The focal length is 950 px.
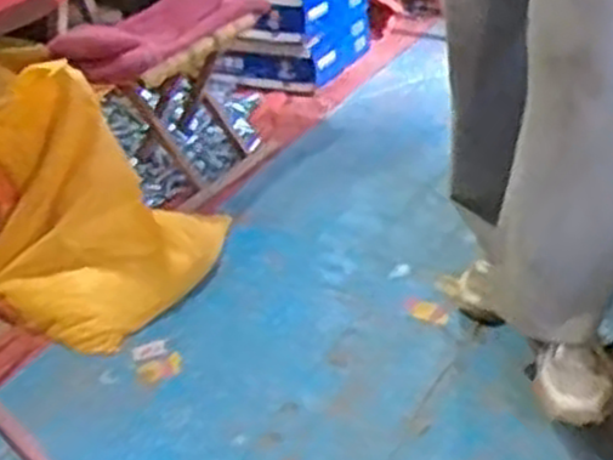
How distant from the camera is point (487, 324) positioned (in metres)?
1.423

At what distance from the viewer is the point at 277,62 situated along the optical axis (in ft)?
7.045

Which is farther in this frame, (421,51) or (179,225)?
(421,51)

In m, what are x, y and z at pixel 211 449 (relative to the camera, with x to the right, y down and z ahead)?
(-0.125, 0.290, 1.284)

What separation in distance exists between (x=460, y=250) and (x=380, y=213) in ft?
0.542

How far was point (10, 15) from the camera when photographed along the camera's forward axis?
6.062 ft

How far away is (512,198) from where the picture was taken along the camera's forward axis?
1269mm

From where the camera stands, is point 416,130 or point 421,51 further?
point 421,51

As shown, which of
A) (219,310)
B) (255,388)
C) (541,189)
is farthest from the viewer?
(219,310)

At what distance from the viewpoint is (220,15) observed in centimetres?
171.2

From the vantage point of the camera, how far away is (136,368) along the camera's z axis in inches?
55.42

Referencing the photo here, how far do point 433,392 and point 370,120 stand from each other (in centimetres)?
78.1

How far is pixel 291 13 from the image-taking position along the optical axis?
6.796 feet

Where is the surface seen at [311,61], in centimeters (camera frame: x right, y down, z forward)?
(1.1, -37.2, 208.2)

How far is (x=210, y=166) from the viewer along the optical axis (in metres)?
1.859

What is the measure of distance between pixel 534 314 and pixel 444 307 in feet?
0.737

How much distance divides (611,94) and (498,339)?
1.378 feet

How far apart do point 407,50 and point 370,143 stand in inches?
19.75

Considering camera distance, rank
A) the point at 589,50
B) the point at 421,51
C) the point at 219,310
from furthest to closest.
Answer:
1. the point at 421,51
2. the point at 219,310
3. the point at 589,50

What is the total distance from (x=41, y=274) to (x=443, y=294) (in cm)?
62.4

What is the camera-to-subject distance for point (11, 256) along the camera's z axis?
1.503 meters

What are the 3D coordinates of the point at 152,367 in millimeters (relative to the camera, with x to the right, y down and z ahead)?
(-224, 199, 1407)

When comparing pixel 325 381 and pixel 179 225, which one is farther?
pixel 179 225
